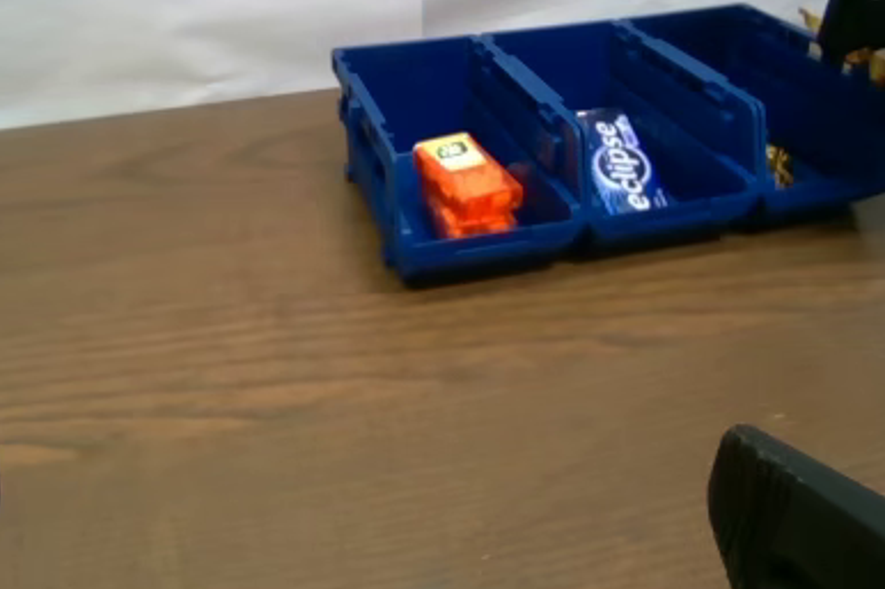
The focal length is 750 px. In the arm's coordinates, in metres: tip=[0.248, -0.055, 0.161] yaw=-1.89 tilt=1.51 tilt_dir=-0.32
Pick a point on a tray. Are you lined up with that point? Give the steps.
Tray: at (480, 248)
Where the gripper would land if it went straight down: below the picture
Error right in the picture ≈ 0.052 m
Error up in the picture ≈ 0.253 m
Picture right, in the arm's axes = (cos(yaw), sin(yaw)) = (cos(-1.89), sin(-1.89)) = (-0.314, -0.949)
Picture up, in the arm's axes = (-sin(yaw), cos(yaw)) = (0.949, -0.314)
Move = error right * picture right + error up * picture up = 0.052 * (-0.314, -0.949) + 0.253 * (0.949, -0.314) = (0.224, -0.129) m
New position = tip + move = (0.248, -0.055) + (0.224, -0.129) = (0.472, -0.184) m
Distance to move = sqrt(0.224^2 + (-0.129)^2) = 0.258 m
Lined up (within 0.02 m)? 0.258 >= 0.02, so no
